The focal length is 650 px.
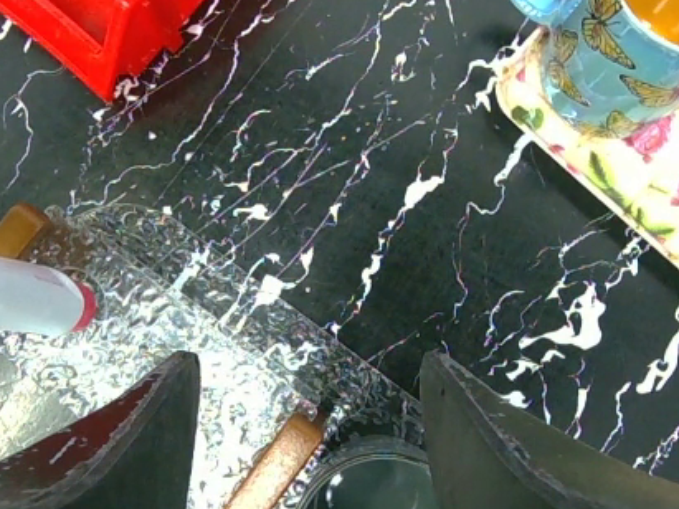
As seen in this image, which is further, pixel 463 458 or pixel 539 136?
pixel 539 136

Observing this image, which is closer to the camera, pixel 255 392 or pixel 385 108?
pixel 255 392

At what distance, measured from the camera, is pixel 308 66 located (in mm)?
412

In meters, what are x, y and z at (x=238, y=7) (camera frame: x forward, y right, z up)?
(0.417, -0.065, 0.157)

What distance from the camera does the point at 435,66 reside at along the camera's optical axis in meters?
0.412

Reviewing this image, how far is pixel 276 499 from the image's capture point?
292 mm

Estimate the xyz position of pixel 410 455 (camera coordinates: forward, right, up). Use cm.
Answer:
(29.3, 3.2, -9.2)

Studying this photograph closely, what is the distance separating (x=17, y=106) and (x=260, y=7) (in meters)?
0.166

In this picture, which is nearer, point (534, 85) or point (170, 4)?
point (170, 4)

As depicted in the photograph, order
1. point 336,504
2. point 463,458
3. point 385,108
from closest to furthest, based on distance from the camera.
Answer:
point 463,458, point 336,504, point 385,108

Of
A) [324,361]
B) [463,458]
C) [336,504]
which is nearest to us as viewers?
[463,458]

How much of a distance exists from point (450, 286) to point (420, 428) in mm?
86

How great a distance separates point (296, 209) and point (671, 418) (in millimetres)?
255

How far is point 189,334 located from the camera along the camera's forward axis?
33.8cm

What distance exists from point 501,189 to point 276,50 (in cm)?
16.5

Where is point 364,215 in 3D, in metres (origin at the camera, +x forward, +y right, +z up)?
(0.398, 0.015, 0.023)

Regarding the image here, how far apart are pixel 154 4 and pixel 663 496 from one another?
1.149 ft

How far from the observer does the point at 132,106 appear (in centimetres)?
40.7

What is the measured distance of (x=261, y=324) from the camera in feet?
1.267

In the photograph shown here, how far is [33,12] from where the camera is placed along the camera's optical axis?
0.372 m

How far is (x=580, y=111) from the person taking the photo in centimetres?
37.4

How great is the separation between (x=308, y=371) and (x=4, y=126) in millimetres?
246

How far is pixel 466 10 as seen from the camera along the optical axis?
418 mm
